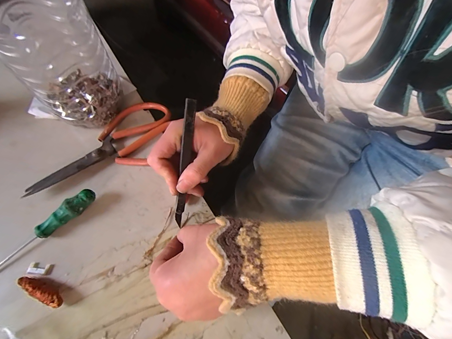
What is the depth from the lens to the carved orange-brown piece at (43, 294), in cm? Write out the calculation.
Edge pixels: (18, 278), (62, 304)
True span across the line of sight ≈ 5.2 cm
Span in pixels = √((62 - 18)² + (304 - 278)²) = 51 px
Focal length ≈ 220 px
Depth = focal length · true span / span in pixels = 220 · 5.2 / 51 = 22.4 cm
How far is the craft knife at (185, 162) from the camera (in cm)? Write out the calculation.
Edge pixels: (191, 98), (180, 227)
True span across the line of sight ≈ 14.3 cm
Span in pixels = √((191 - 180)² + (227 - 98)²) = 129 px
Depth = focal length · true span / span in pixels = 220 · 14.3 / 129 = 24.4 cm
